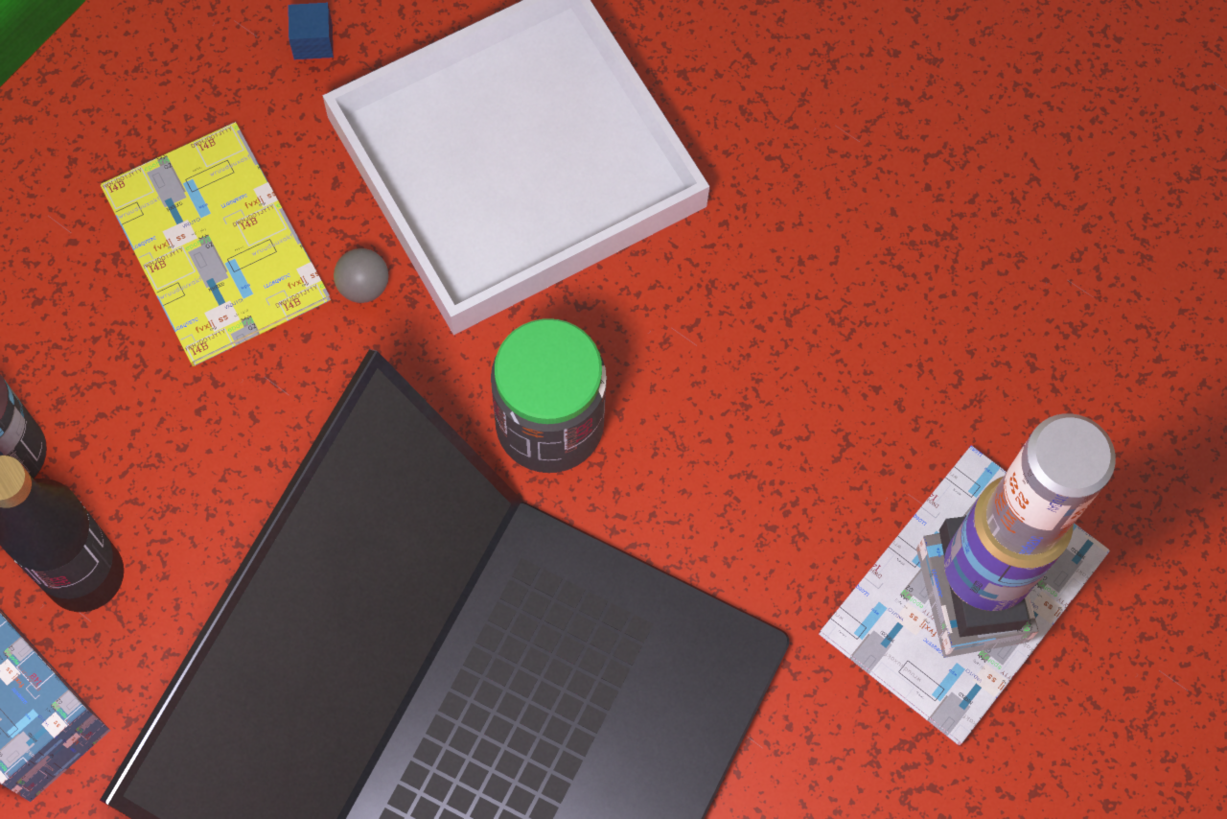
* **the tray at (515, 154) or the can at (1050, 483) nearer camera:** The can
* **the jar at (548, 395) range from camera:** 4.7 feet
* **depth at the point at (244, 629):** 4.3 feet
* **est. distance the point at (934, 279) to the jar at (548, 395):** 1.2 feet
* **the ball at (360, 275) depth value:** 5.0 feet
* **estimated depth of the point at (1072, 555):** 4.9 feet
